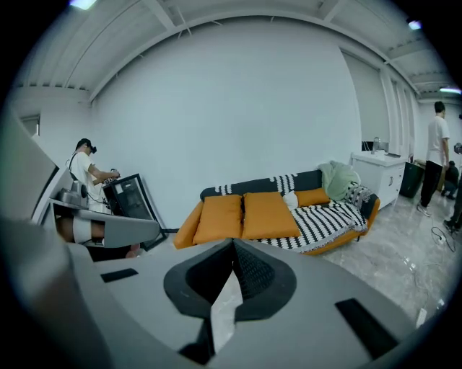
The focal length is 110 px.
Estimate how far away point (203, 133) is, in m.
1.06
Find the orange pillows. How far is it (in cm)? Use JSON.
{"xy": [267, 214], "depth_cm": 80.0}
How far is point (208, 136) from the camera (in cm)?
107.0
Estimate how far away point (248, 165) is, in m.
1.13
